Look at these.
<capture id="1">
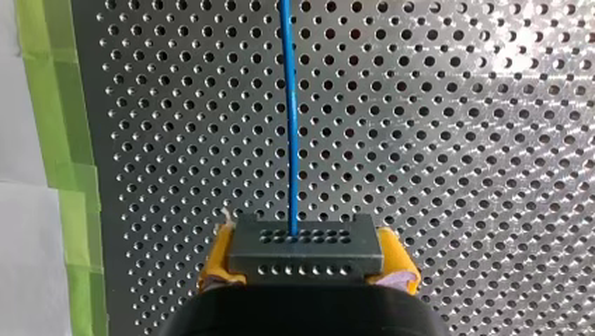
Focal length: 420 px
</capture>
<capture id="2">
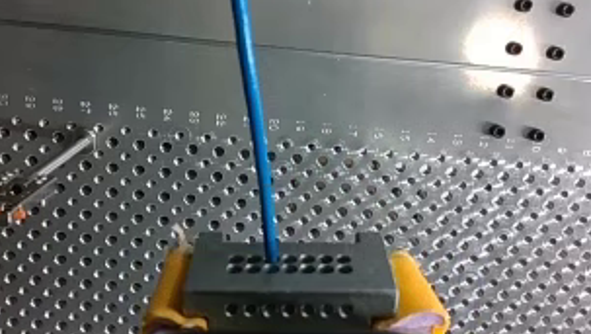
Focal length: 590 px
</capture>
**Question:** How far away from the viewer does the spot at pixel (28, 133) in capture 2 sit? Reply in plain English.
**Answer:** The depth of the spot at pixel (28, 133) in capture 2 is 0.438 m.

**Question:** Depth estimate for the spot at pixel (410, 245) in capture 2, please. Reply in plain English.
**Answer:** The camera depth at the spot at pixel (410, 245) in capture 2 is 0.472 m.

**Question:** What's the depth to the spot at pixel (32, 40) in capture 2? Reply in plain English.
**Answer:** The distance from the camera to the spot at pixel (32, 40) in capture 2 is 0.418 m.

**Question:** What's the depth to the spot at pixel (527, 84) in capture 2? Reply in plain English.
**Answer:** Looking through the camera, the spot at pixel (527, 84) in capture 2 is about 0.439 m away.

